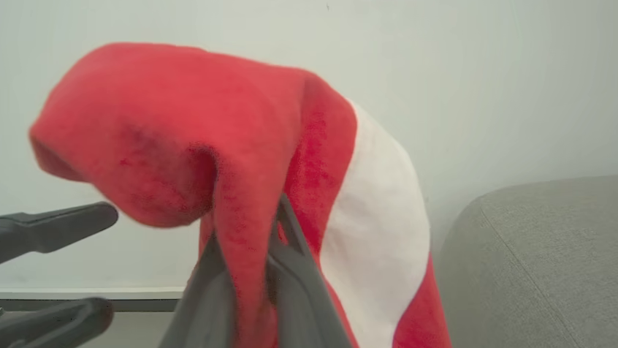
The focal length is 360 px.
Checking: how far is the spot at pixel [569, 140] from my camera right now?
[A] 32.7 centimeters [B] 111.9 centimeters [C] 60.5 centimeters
[C]

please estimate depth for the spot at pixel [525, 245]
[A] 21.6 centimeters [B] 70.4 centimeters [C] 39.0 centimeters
[C]

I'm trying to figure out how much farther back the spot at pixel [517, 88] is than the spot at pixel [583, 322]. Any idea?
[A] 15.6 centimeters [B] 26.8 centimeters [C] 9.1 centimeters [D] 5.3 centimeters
[B]

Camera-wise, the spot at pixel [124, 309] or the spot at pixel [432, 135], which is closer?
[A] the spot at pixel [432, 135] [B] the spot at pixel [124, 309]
[A]

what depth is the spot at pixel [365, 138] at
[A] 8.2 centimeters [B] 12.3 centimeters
[B]

